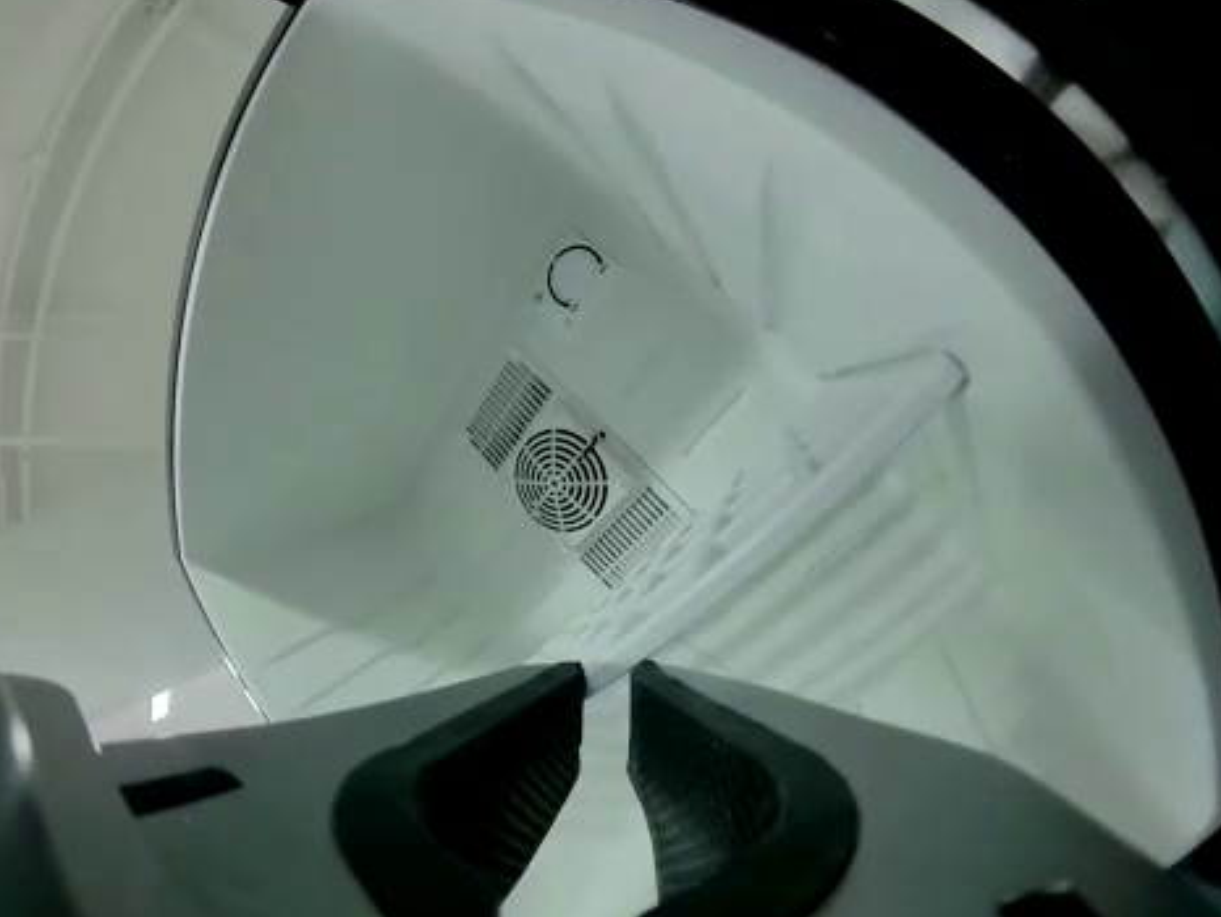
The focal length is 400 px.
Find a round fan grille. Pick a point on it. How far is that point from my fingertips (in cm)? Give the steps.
Where the fingertips would meet: pixel (582, 654), depth: about 10.7 cm
Round fan grille: pixel (556, 480), depth: about 29.5 cm
Ahead = object depth - fingertip depth = 29.5 - 10.7 = 18.8 cm
Right of the fingertips: about -3.1 cm
Down from the fingertips: about -4.4 cm
Total distance = sqrt(ahead^2 + right^2 + down^2) = sqrt(18.8^2 + (-3.1)^2 + (-4.4)^2) = 19.6 cm
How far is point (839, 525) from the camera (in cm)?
23.0
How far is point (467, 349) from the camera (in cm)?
29.1
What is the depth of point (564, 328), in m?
0.273
